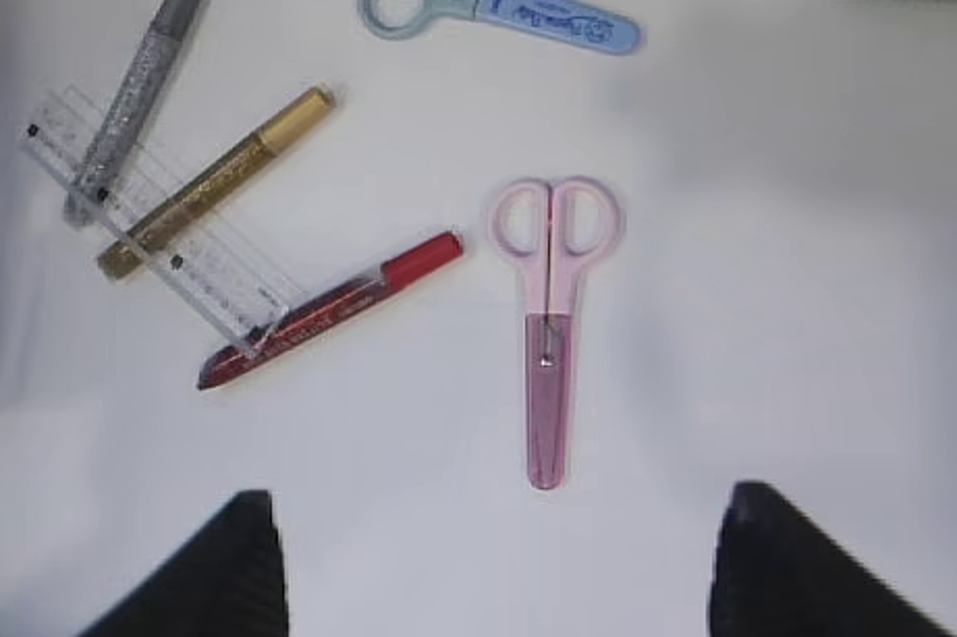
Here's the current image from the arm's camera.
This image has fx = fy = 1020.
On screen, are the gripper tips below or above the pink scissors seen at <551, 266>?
below

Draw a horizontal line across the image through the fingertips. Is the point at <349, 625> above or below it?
below

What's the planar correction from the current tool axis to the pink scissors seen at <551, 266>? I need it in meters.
0.028 m right and 0.083 m down

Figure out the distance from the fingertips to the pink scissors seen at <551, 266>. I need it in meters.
0.290 m

